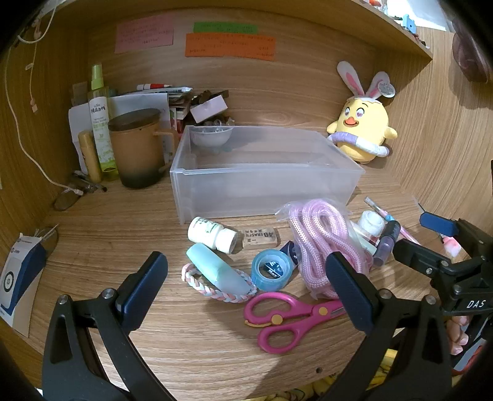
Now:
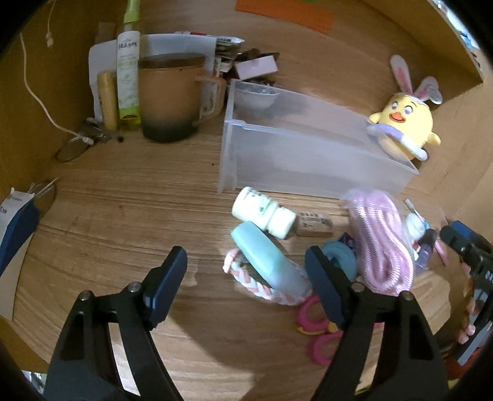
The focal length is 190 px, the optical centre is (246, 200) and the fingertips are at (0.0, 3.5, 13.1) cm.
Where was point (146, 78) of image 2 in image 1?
[115, 139]
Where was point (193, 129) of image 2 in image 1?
[161, 174]
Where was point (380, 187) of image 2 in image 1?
[329, 194]
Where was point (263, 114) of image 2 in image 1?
[221, 149]
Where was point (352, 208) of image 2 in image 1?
[288, 219]
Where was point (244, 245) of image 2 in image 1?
[196, 260]
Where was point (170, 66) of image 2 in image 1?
[132, 128]
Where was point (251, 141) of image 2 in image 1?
[200, 180]
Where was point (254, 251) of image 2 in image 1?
[204, 264]
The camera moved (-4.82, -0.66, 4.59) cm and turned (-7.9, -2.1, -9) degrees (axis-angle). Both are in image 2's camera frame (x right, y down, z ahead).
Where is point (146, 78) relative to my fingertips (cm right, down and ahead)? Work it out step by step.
Match in image 1: (115, 139)
Lens distortion: too large to triangulate
Estimated depth ≈ 16.4 cm
Right of the camera ≈ -11.7 cm
Down from the camera ≈ -14.2 cm
From the fingertips = (right, down, depth) - fingertips = (-11.7, -14.2, 16.4) - (0.0, 3.5, 13.1) = (-11.7, -17.7, 3.3) cm
Would closing now pinch that exact spot? no
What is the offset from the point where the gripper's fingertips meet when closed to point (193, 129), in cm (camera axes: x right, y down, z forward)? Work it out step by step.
Match in image 1: (161, 174)
Lens distortion: too large to triangulate
Estimated depth ≈ 24.9 cm
Right of the camera ≈ -7.4 cm
Down from the camera ≈ -10.0 cm
From the fingertips = (right, down, depth) - fingertips = (-7.4, -10.0, 24.9) - (0.0, 3.5, 13.1) = (-7.4, -13.5, 11.8) cm
Would closing now pinch that exact spot? no
